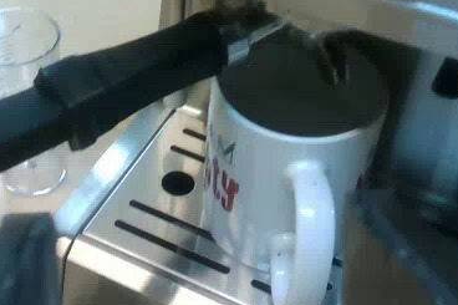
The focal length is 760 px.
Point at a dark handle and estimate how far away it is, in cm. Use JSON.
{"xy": [82, 95], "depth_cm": 26.4}
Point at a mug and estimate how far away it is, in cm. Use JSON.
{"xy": [295, 122], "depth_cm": 32.6}
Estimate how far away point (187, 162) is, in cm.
43.4
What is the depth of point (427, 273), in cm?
9.2
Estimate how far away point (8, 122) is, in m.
0.26
